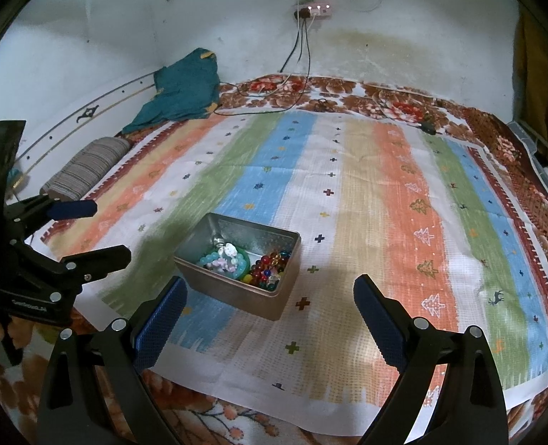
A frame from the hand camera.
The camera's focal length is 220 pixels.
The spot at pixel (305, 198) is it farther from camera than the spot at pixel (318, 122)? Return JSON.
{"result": false}
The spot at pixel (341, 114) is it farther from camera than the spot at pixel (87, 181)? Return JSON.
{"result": true}
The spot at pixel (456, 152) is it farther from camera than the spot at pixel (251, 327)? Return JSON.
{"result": true}
